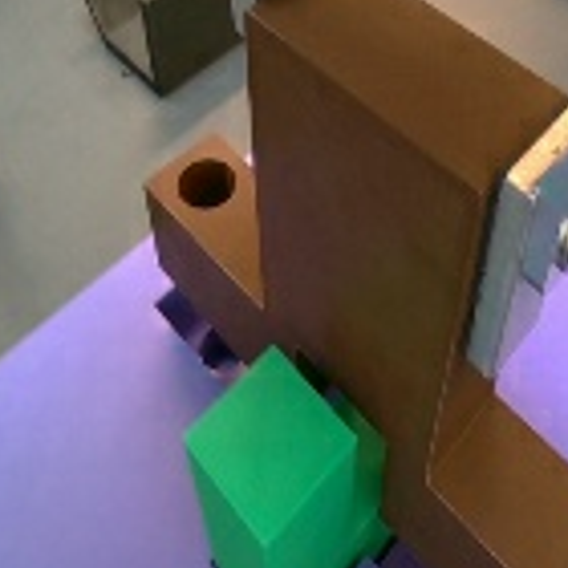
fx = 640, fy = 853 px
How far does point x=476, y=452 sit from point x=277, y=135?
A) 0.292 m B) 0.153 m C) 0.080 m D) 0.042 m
C) 0.080 m
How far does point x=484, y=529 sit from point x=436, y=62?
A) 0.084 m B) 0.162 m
A) 0.084 m
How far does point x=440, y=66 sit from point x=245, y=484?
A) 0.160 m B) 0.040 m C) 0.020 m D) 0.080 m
D) 0.080 m
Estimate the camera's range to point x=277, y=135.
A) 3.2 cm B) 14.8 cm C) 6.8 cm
B) 14.8 cm
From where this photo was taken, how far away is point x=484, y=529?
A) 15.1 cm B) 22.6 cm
A) 15.1 cm
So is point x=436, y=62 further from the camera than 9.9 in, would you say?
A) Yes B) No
B) No
